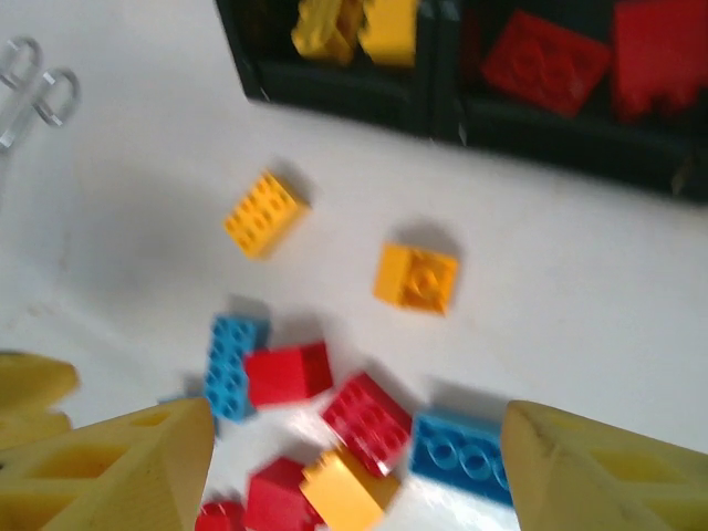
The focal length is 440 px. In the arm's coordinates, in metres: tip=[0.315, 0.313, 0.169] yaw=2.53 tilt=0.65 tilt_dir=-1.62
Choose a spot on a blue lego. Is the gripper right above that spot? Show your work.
Blue lego: pixel (237, 336)
Spot straight below the gripper: (463, 345)
Error right in the picture ≈ -0.135 m
Error up in the picture ≈ 0.002 m
Picture right, in the arm's axes = (cos(yaw), sin(yaw)) = (cos(2.53), sin(2.53)) = (-0.819, 0.574)
Picture up, in the arm's axes = (-sin(yaw), cos(yaw)) = (-0.574, -0.819)
Move = error right * picture right + error up * picture up = -0.135 * (-0.819, 0.574) + 0.002 * (-0.574, -0.819) = (0.109, -0.079) m
Goal = tip + move = (0.315, 0.313) + (0.109, -0.079) = (0.424, 0.234) m
Distance to move = sqrt(0.109^2 + (-0.079)^2) = 0.135 m
Lined up (within 0.02 m)? 0.135 >= 0.02, so no
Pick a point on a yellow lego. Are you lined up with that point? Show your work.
Yellow lego: pixel (267, 215)
Spot straight below the gripper: (463, 345)
Error right in the picture ≈ -0.114 m
Error up in the picture ≈ 0.075 m
Picture right, in the arm's axes = (cos(yaw), sin(yaw)) = (cos(2.53), sin(2.53)) = (-0.819, 0.574)
Picture up, in the arm's axes = (-sin(yaw), cos(yaw)) = (-0.574, -0.819)
Move = error right * picture right + error up * picture up = -0.114 * (-0.819, 0.574) + 0.075 * (-0.574, -0.819) = (0.050, -0.127) m
Goal = tip + move = (0.315, 0.313) + (0.050, -0.127) = (0.365, 0.186) m
Distance to move = sqrt(0.050^2 + (-0.127)^2) = 0.136 m
Lined up (within 0.02 m)? 0.136 >= 0.02, so no
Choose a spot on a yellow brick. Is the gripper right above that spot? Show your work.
Yellow brick: pixel (416, 277)
Spot straight below the gripper: (463, 345)
Error right in the picture ≈ -0.021 m
Error up in the picture ≈ 0.037 m
Picture right, in the arm's axes = (cos(yaw), sin(yaw)) = (cos(2.53), sin(2.53)) = (-0.819, 0.574)
Picture up, in the arm's axes = (-sin(yaw), cos(yaw)) = (-0.574, -0.819)
Move = error right * picture right + error up * picture up = -0.021 * (-0.819, 0.574) + 0.037 * (-0.574, -0.819) = (-0.004, -0.042) m
Goal = tip + move = (0.315, 0.313) + (-0.004, -0.042) = (0.311, 0.271) m
Distance to move = sqrt((-0.004)^2 + (-0.042)^2) = 0.042 m
Lined up (within 0.02 m)? 0.042 >= 0.02, so no
